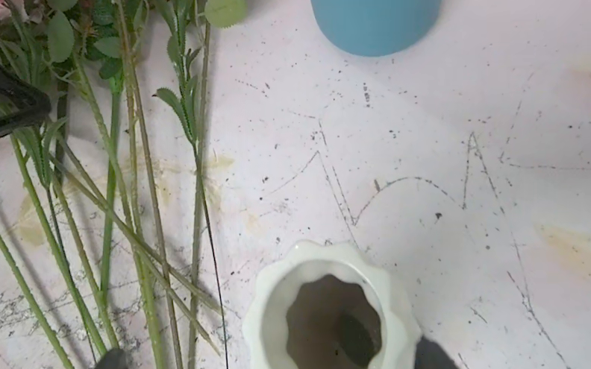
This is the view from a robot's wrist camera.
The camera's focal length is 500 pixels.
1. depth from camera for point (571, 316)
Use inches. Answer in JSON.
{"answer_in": 12.4}
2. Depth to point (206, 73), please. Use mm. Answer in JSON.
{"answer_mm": 410}
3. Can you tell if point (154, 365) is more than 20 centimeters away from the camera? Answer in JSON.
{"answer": true}
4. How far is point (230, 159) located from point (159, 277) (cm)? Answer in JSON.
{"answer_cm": 9.5}
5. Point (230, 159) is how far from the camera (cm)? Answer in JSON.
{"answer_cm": 39.1}
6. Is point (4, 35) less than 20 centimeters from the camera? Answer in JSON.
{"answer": false}
